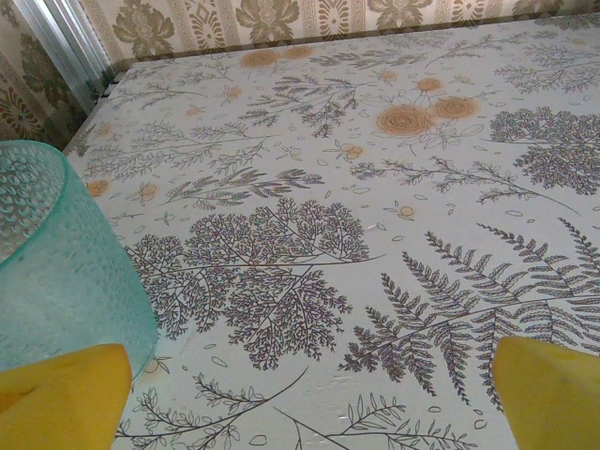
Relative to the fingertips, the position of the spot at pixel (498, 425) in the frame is lower.
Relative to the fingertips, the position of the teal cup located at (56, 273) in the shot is higher.
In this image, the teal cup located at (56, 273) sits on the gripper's left.
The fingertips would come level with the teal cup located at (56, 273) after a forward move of 2.7 cm.
